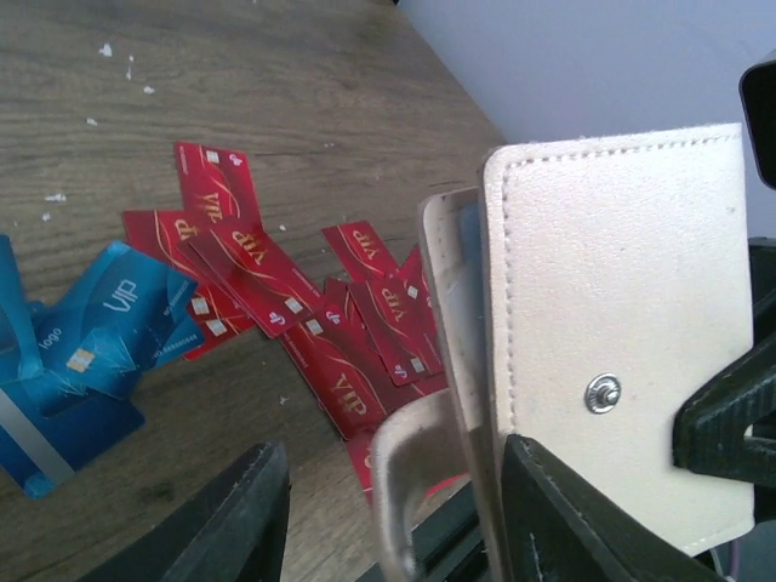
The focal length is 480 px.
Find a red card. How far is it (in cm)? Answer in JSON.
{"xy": [361, 254], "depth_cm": 39.0}
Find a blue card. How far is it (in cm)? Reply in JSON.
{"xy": [20, 357], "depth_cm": 22.0}
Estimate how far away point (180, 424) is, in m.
0.244
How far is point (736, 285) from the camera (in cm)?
10.8
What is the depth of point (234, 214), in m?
0.343
